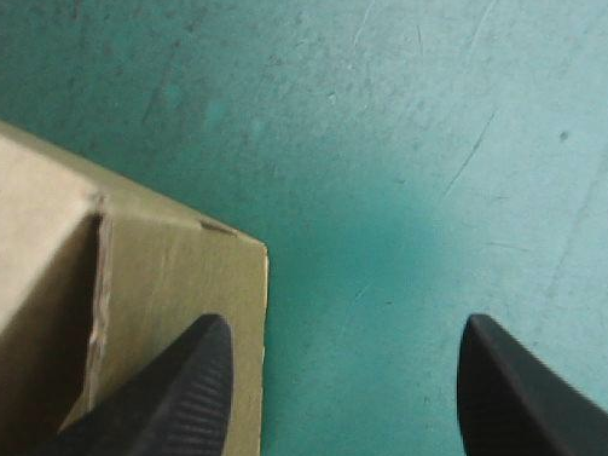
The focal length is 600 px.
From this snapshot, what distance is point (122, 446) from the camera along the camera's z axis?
0.250ft

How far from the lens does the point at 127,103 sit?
0.277 metres

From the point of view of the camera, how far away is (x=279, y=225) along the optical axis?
27.3cm

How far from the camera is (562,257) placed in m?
0.258

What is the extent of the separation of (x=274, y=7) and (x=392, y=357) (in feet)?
0.544

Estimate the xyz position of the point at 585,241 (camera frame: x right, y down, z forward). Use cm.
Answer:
(12.3, 0.6, 25.7)

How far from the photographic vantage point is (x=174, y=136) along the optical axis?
0.904ft

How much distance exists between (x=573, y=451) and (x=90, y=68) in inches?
10.34

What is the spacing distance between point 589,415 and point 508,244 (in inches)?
7.37

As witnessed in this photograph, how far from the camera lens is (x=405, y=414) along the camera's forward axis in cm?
27.4

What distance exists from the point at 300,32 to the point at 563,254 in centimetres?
15.2

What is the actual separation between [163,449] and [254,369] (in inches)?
7.06

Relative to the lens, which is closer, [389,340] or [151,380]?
[151,380]

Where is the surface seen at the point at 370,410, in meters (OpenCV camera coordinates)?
(0.030, 0.083, 0.276)

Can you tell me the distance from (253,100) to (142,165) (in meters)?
0.059

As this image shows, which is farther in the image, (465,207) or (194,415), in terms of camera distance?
(465,207)

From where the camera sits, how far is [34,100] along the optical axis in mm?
282

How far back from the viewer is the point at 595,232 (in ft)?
0.839

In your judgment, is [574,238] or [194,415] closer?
[194,415]

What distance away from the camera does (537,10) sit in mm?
251

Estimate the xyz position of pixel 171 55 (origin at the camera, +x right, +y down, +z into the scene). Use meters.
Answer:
(-0.060, -0.079, 0.272)
